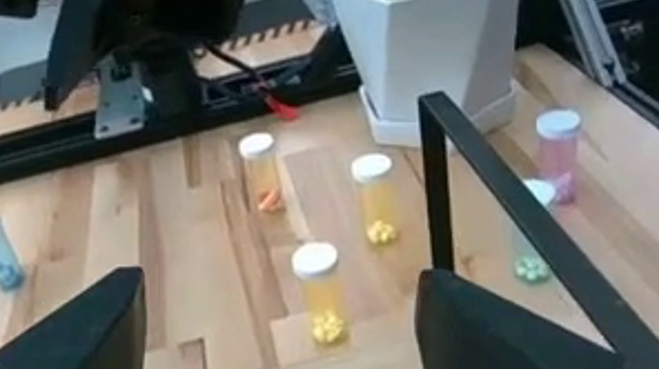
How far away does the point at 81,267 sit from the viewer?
545 mm

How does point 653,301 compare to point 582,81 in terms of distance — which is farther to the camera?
point 582,81

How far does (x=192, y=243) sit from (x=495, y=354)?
19.05 inches

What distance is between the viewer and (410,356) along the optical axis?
1.220ft

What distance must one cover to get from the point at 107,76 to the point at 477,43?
41.6cm

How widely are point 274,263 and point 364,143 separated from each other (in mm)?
159

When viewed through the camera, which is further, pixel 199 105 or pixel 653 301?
pixel 199 105

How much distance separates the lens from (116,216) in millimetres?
596

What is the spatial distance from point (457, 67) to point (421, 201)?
0.105m

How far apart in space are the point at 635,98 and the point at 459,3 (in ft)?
0.622

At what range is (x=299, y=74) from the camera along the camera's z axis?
69.6 cm

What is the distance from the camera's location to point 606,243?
488mm

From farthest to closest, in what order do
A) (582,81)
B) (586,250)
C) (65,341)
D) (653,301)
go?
(582,81)
(586,250)
(653,301)
(65,341)

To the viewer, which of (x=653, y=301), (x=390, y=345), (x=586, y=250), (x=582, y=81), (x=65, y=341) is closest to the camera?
(x=65, y=341)

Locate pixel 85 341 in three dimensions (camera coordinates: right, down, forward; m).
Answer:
(-0.027, 0.017, 0.076)

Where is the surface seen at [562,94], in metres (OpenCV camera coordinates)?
(0.193, -0.077, 0.647)

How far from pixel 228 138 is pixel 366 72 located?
15.4 centimetres

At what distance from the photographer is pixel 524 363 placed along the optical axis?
8.0 centimetres

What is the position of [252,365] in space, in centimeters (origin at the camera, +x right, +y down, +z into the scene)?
(-4.8, 11.1, 44.0)

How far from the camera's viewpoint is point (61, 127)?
0.709 m

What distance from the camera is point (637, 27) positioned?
744mm

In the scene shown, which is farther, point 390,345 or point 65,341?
point 390,345

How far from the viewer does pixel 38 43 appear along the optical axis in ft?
10.346
